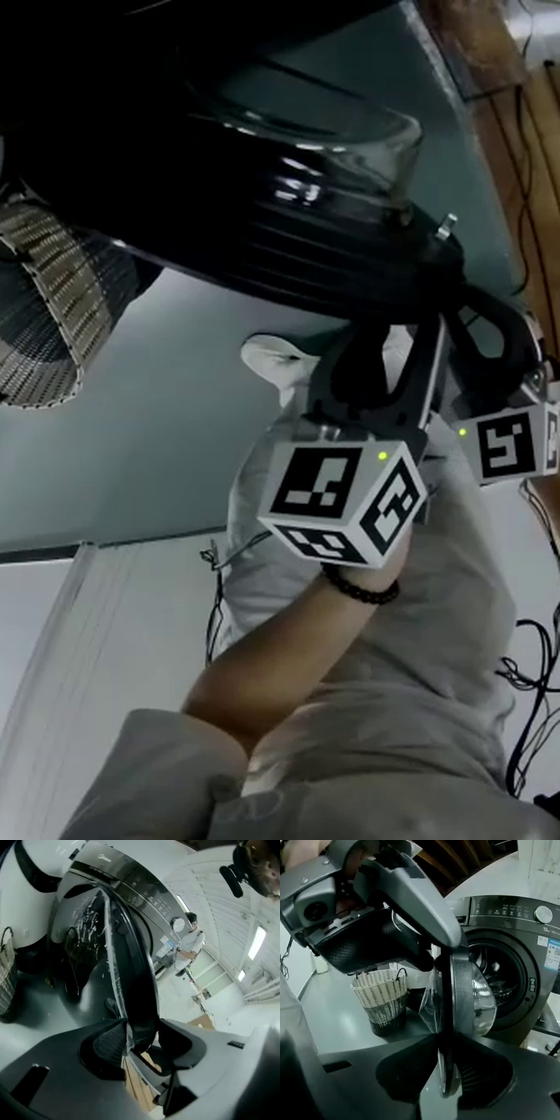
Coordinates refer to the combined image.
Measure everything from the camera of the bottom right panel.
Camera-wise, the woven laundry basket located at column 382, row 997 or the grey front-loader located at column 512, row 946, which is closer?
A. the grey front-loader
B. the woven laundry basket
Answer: A
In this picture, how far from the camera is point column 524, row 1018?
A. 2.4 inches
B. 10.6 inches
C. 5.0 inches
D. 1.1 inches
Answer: B
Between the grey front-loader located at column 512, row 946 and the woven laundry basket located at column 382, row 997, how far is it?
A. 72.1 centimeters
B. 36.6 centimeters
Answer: A
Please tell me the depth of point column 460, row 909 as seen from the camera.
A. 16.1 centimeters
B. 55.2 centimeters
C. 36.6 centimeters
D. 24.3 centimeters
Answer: C
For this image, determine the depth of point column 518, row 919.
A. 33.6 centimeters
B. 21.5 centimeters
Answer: B
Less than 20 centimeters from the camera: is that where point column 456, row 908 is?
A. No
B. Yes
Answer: A
